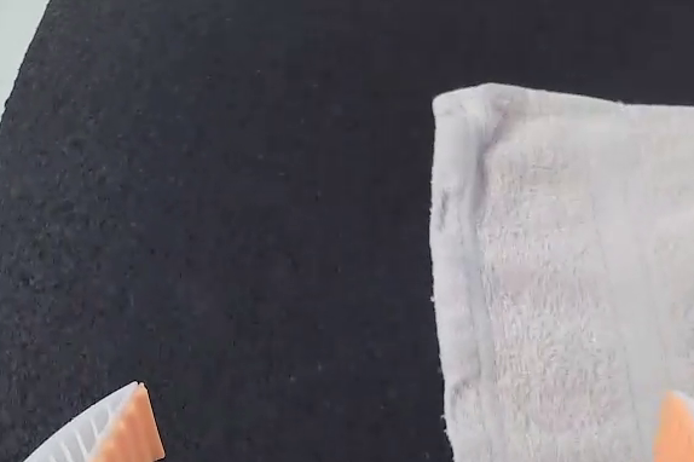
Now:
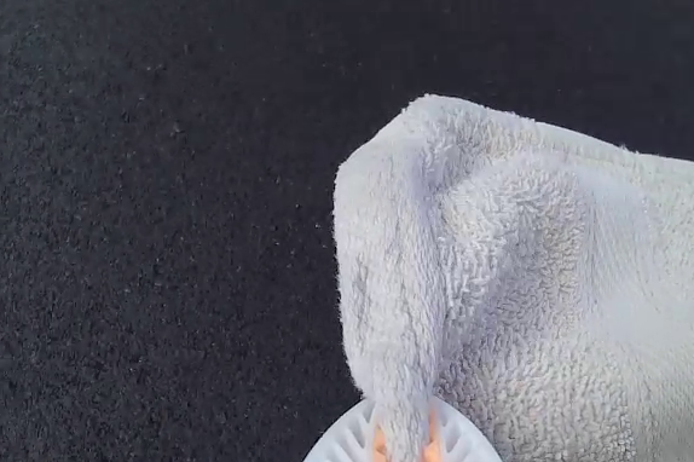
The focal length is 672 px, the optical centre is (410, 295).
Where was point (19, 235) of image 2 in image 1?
[212, 161]
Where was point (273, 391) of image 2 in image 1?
[390, 284]
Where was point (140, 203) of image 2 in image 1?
[310, 154]
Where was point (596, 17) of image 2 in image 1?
[642, 76]
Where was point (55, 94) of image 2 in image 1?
[246, 72]
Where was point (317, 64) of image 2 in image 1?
[442, 84]
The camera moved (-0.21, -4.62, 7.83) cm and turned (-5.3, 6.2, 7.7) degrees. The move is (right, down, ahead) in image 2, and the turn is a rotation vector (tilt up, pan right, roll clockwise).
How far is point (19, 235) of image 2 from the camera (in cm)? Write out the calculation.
In image 1: (212, 161)
Lens distortion: too large to triangulate
Depth ≈ 16.0 cm
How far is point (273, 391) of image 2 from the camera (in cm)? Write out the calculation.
In image 1: (390, 284)
Lens distortion: small
Without the rotation = (390, 284) rotated by (5.3, -6.2, -7.7) degrees = (311, 229)
Parallax in y = 229 − 391 = -162 px
Pixels from centre = 229 − 295 = -66 px
Depth = (focal length × move down − pixels from centre × move ahead) ÷ parallax = (672 × (-4.62) − (-66) × 7.83) ÷ (-162) = (-3104.64 − (-516.78)) ÷ (-162) = -2587.86 ÷ (-162) = 16.0 cm
